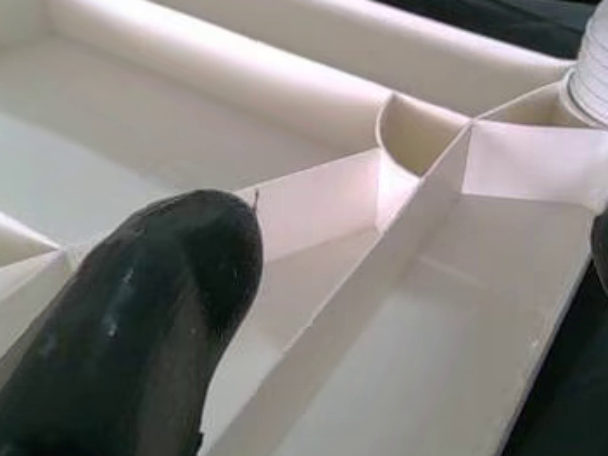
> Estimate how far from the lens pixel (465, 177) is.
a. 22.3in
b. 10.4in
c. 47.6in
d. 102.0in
b
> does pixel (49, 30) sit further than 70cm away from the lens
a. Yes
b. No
b
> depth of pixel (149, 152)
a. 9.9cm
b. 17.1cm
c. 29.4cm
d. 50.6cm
c
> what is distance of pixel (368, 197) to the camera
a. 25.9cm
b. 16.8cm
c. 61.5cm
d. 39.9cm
a
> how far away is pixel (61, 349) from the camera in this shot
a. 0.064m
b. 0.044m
a
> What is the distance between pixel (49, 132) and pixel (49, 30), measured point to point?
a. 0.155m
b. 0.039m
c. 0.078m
c
